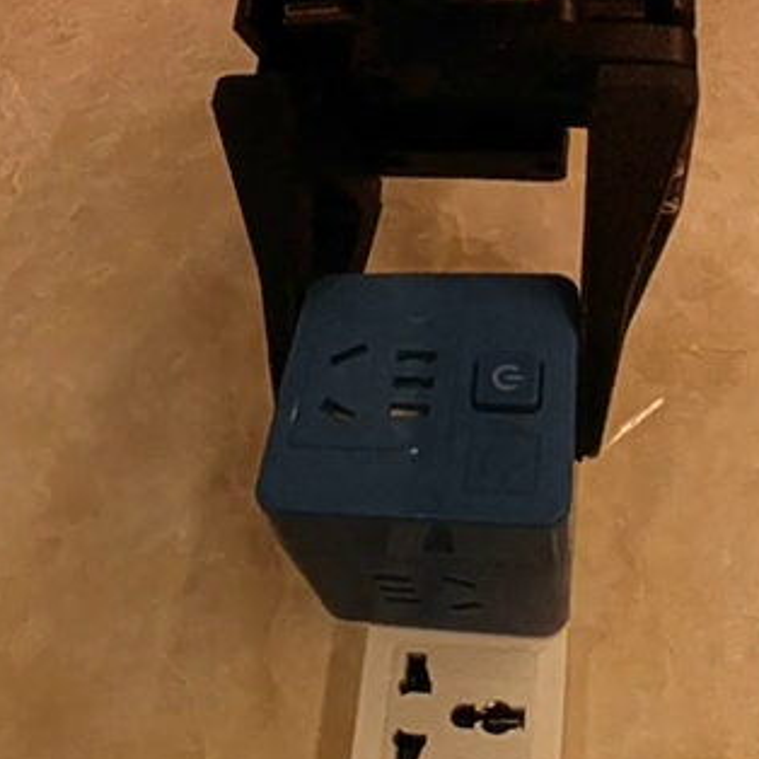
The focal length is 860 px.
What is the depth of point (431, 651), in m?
0.199
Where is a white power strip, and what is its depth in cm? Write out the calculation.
Pixel: (460, 721)
Opposite edges: (357, 735), (562, 746)
Span in pixels = √((562 − 357)² + (746 − 735)²) = 205 px
True span ≈ 4.7 cm
Depth = focal length × true span / span in pixels = 860 × 4.7 / 205 = 19.7 cm
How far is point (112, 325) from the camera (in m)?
0.317
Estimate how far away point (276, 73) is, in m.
0.169
